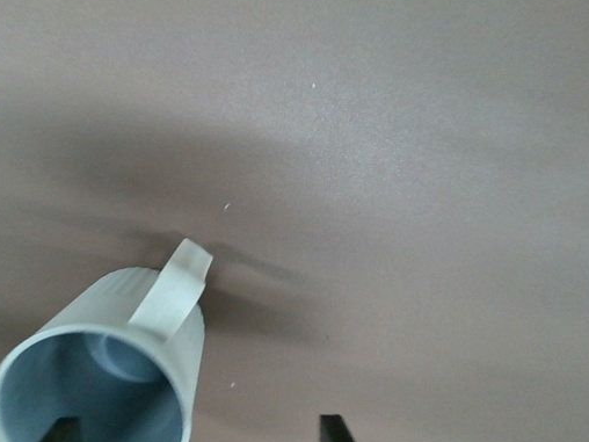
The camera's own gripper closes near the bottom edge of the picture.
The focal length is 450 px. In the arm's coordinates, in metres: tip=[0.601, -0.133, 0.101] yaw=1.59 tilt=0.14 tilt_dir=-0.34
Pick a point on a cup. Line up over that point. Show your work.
Cup: pixel (114, 362)
Going straight down, the gripper lands at: (220, 317)
Error right in the image ≈ -0.067 m
Error up in the image ≈ -0.029 m
Image right, in the arm's axes = (cos(yaw), sin(yaw)) = (cos(1.59), sin(1.59)) = (-0.019, 1.000)
Image up, in the arm's axes = (-sin(yaw), cos(yaw)) = (-1.000, -0.019)
Move = error right × image right + error up × image up = -0.067 × (-0.019, 1.000) + (-0.029) × (-1.000, -0.019) = (0.030, -0.066) m
Goal = tip + move = (0.601, -0.133) + (0.030, -0.066) = (0.631, -0.199) m
Distance to move = √(0.030² + (-0.066)²) = 0.072 m
Lined up before the move (within 0.02 m)? 0.072 ≥ 0.02, so no
